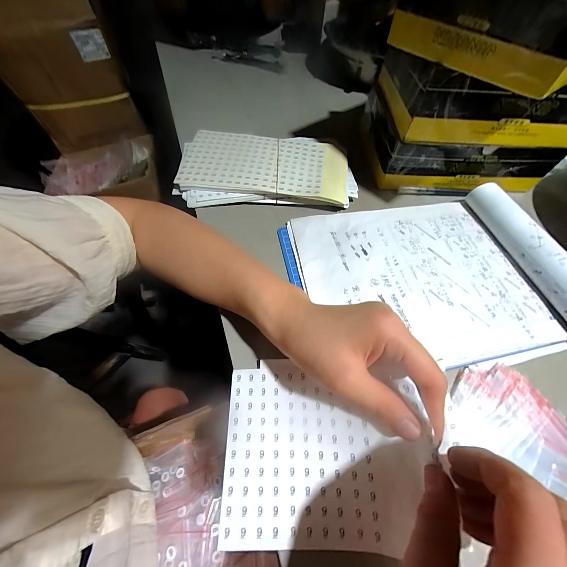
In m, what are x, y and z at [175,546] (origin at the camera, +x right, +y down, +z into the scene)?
(-0.116, 0.283, 0.265)

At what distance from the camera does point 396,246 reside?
0.318m

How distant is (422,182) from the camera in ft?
1.208

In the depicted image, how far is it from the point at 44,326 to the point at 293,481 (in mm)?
266

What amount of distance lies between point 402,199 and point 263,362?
312 mm

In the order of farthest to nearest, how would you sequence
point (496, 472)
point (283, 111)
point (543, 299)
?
point (283, 111) → point (543, 299) → point (496, 472)

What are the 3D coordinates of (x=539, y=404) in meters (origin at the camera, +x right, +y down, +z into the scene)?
(0.233, 0.110, 0.225)

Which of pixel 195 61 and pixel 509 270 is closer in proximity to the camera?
pixel 509 270

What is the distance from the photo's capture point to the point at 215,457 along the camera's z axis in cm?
31.8

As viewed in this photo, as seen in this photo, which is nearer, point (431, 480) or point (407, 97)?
point (431, 480)

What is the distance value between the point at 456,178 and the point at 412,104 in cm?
13.8

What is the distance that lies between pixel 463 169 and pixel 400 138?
11.4 cm

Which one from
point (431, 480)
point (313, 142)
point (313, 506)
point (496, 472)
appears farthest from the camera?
point (313, 142)

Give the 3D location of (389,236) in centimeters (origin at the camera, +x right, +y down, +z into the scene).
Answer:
(14.1, -6.2, 32.7)

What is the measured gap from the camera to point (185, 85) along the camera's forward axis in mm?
636

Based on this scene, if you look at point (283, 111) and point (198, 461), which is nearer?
point (198, 461)

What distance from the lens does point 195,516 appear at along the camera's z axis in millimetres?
280

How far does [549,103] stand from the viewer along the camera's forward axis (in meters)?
0.275

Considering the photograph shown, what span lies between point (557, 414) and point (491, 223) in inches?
8.60

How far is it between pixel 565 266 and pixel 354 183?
26.0cm

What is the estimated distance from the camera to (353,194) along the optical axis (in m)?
0.358

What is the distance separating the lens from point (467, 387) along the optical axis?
23.6 cm

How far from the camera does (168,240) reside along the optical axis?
255 mm
